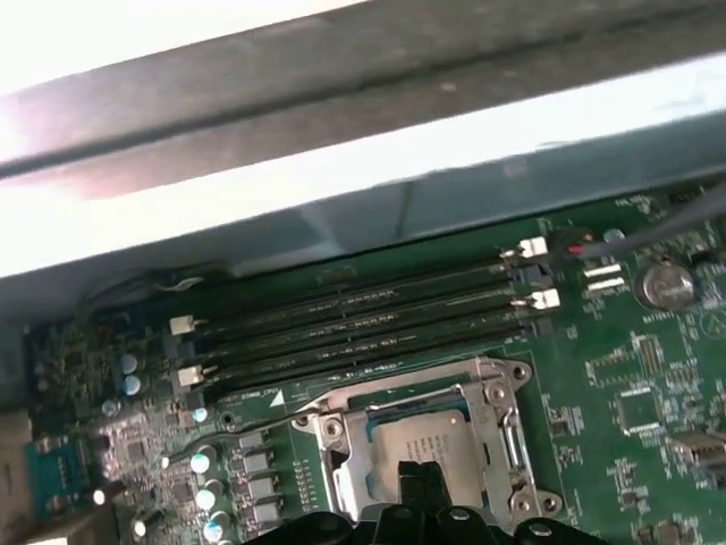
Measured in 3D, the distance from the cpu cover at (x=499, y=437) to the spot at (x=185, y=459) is 133 mm.
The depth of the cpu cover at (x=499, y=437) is 182 mm.
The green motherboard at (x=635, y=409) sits 187 mm from the camera.
